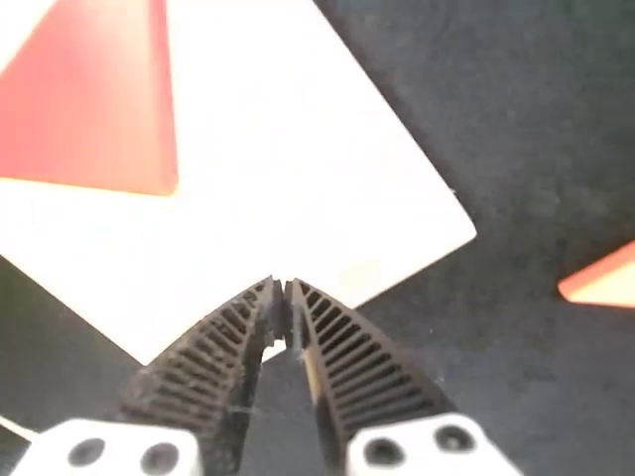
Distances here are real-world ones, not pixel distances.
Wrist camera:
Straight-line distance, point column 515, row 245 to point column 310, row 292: 0.069 m.
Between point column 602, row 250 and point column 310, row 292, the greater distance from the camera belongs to point column 602, row 250.
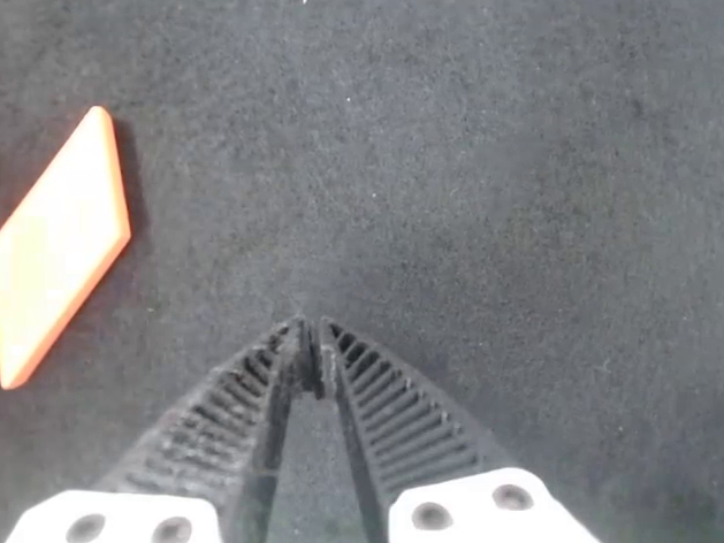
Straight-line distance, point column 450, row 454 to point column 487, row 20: 0.119 m.
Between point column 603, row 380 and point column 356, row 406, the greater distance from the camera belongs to point column 603, row 380.
